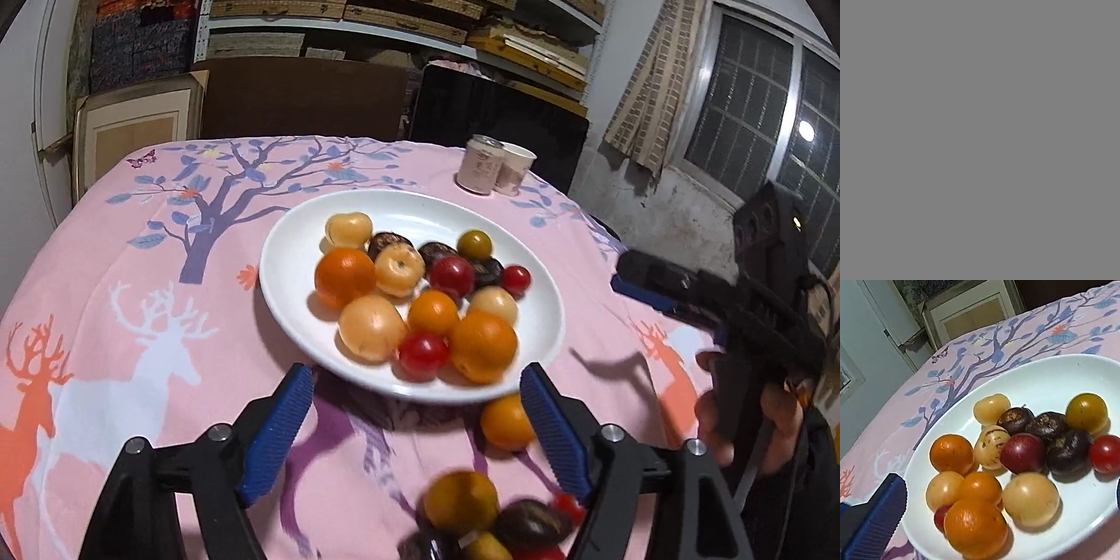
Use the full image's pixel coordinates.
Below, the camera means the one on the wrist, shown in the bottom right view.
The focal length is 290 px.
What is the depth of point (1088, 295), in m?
0.551
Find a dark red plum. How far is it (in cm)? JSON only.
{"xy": [1022, 452], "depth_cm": 22.9}
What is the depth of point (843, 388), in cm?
133.9
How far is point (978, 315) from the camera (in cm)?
147.1
